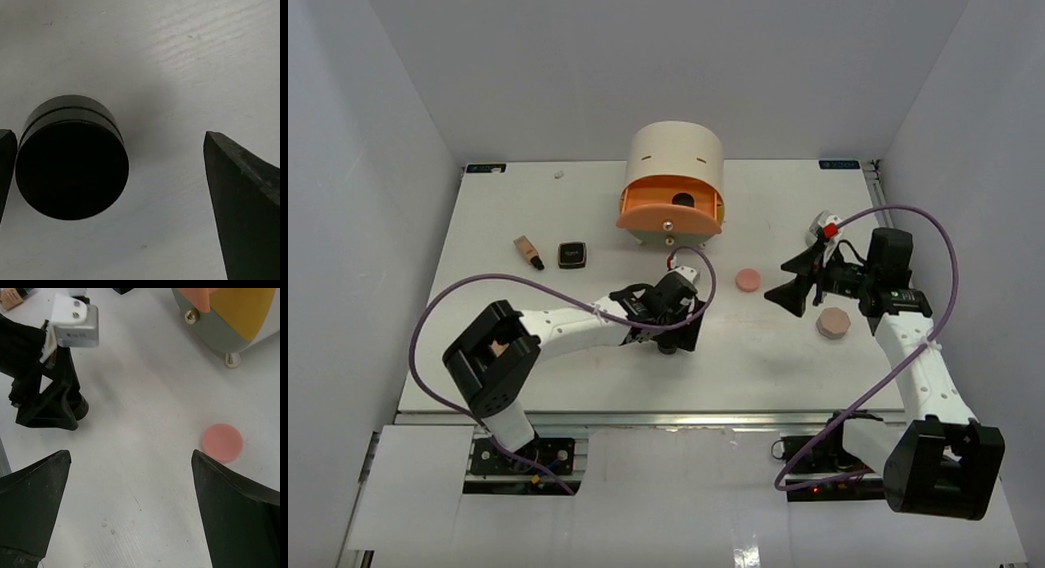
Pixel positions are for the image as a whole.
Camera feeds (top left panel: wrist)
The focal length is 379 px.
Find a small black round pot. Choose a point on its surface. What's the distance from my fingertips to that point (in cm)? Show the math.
Where the fingertips would meet: at (108, 139), depth ≈ 14.9 cm
Small black round pot: at (72, 169), depth ≈ 14.7 cm
Ahead = object depth − fingertip depth = 14.7 − 14.9 = -0.2 cm
Right of the fingertips ≈ -1.4 cm
Down from the fingertips ≈ 1.2 cm
Distance = √(ahead² + right² + down²) = √((-0.2)² + (-1.4)² + 1.2²) = 1.9 cm
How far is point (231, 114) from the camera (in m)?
0.185
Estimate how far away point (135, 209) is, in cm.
19.4
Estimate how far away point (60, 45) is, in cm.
16.4
